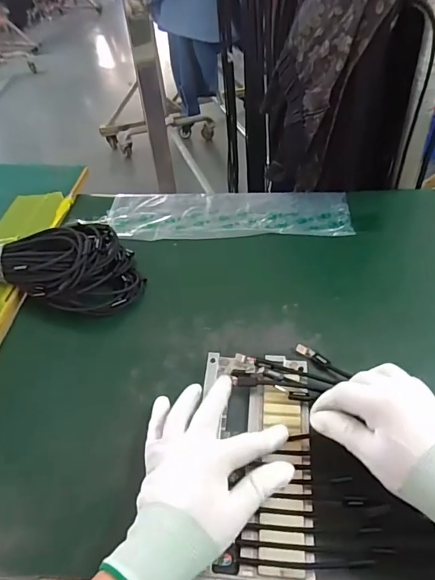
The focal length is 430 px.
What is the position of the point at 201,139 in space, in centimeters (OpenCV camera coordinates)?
(-8.4, -78.0, 224.0)

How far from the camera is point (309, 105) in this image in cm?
54.4

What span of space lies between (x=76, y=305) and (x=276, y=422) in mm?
262

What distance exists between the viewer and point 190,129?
2.227m

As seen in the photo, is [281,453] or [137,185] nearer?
[281,453]

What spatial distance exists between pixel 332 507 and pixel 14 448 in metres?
0.295

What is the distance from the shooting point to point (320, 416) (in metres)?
0.353

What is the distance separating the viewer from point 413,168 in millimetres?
593

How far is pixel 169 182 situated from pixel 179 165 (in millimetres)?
1043

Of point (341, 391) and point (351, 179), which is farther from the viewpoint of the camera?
point (351, 179)

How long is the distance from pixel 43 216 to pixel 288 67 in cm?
39.7

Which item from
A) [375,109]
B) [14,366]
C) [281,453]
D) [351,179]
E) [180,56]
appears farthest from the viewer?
[180,56]

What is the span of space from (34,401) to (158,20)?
1.193 meters

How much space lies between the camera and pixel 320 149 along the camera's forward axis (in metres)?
0.604

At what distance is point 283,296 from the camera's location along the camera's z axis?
2.577 feet

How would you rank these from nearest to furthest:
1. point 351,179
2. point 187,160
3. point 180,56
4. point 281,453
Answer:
point 281,453
point 351,179
point 180,56
point 187,160

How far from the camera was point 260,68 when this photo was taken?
0.891m

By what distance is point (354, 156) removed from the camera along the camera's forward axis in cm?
63.1

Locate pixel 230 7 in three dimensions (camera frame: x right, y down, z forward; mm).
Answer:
(28, -619, 949)

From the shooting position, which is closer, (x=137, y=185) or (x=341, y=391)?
(x=341, y=391)

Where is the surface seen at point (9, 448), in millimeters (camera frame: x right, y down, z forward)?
(-199, 152, 415)

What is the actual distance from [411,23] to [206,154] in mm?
1800

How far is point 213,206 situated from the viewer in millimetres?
627
